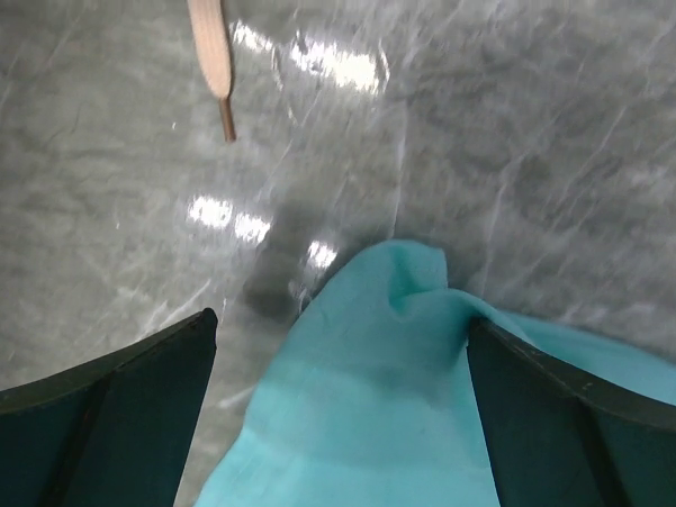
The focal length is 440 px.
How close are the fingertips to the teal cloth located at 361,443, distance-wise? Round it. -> 6 centimeters.
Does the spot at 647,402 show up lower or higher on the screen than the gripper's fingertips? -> Lower.
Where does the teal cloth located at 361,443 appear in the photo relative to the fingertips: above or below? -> Below.
